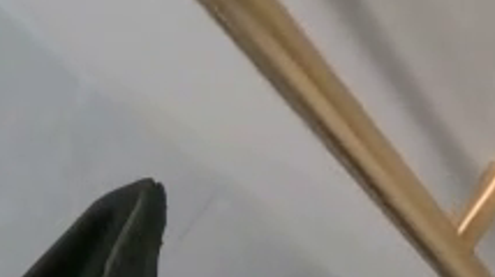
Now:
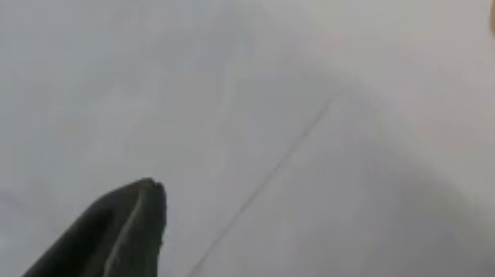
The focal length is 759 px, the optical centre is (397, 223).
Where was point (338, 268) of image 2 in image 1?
out of view
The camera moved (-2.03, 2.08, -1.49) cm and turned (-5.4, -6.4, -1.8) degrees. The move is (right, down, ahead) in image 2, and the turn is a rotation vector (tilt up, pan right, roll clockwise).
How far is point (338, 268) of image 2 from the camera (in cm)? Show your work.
Match in image 1: out of view, so can't triangulate
Depth: about 69.1 cm
